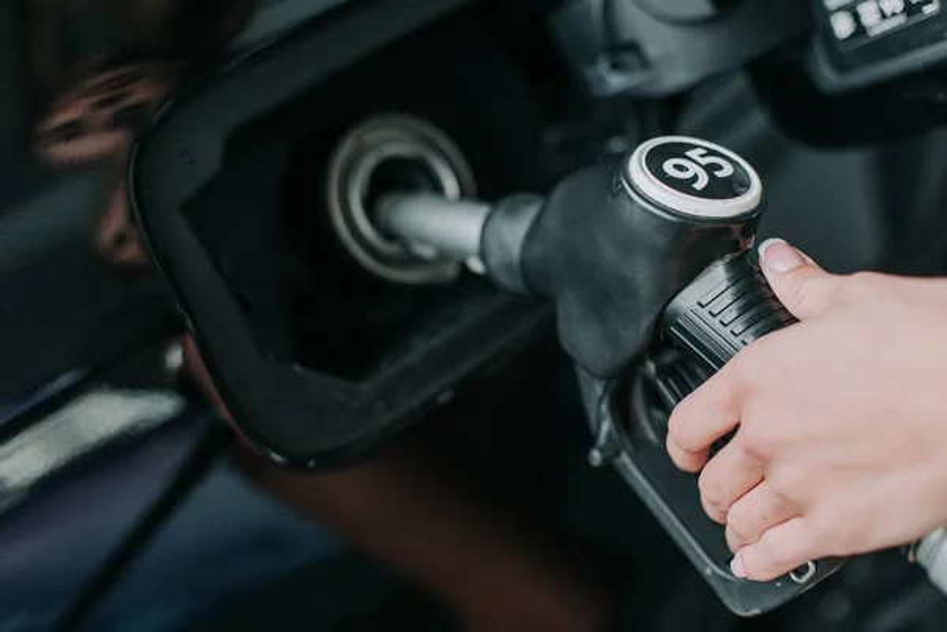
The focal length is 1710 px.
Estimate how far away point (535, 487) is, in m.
0.86
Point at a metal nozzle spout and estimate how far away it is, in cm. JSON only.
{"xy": [434, 226], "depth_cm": 79.8}
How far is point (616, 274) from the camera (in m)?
0.67
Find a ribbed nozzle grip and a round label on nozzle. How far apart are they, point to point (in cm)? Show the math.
Ribbed nozzle grip: at (725, 312), depth ~ 66.4 cm
Round label on nozzle: at (695, 177), depth ~ 66.3 cm
Offset across the image ~ 5.3 cm
Depth offset = 66.4 - 66.3 = 0.1 cm
Straight-line distance = sqrt(offset across the image**2 + depth offset**2) = sqrt(5.3**2 + 0.1**2) = 5.3 cm
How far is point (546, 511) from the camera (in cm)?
86.7
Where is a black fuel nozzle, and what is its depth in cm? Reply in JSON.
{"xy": [635, 307], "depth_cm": 67.2}
